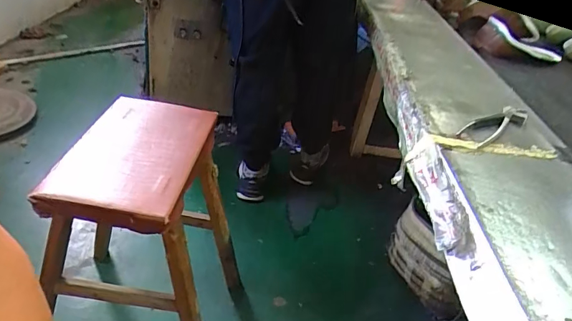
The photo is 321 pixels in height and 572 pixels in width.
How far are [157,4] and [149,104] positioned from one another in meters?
0.497

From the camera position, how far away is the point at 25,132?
1.533m

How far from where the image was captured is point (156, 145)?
0.819 metres

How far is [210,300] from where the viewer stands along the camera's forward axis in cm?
116.2

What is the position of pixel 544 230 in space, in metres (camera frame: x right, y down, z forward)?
(0.301, 0.081, 0.496)

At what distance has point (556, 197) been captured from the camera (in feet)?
1.829

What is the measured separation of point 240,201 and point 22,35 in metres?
1.380

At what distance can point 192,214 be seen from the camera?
3.474 ft

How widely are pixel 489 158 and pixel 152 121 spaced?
0.621 meters

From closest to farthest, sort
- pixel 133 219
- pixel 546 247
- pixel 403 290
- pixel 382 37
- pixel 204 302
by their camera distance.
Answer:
pixel 546 247, pixel 133 219, pixel 382 37, pixel 204 302, pixel 403 290

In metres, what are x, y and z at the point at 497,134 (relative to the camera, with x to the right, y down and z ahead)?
(0.335, -0.042, 0.676)

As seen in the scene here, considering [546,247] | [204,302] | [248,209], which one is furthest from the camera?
[248,209]

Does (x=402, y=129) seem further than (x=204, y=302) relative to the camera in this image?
No

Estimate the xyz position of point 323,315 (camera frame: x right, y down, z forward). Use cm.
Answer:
(10.5, 43.2, 118.9)

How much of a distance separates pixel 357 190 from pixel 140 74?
3.438ft

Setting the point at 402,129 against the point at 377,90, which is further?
the point at 377,90

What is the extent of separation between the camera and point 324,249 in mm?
1387

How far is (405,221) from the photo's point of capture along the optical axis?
1283 millimetres

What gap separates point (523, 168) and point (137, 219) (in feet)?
1.936

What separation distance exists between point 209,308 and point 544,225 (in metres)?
0.866

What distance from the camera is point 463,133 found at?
26.62 inches

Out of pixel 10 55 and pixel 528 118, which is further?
pixel 10 55

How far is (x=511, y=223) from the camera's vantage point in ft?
1.655
